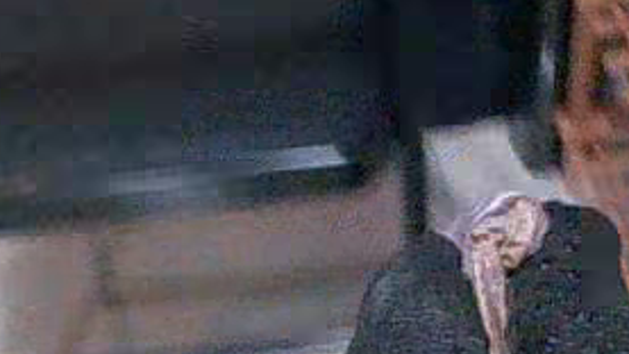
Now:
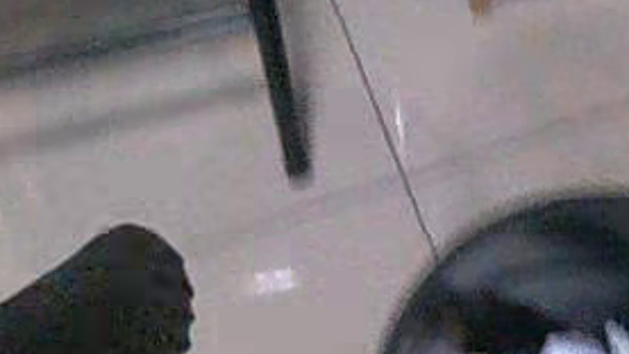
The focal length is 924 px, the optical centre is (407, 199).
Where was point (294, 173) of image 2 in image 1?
out of view
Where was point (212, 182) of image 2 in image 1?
out of view
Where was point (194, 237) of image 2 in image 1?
out of view
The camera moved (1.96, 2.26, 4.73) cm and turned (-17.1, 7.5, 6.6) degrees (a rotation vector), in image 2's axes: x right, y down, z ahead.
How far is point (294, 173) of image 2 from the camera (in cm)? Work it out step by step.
Same point in image 1: out of view, so can't triangulate
Estimated depth ≈ 75.9 cm
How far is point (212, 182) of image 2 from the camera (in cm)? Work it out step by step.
Same point in image 1: out of view, so can't triangulate
Estimated depth ≈ 76.6 cm
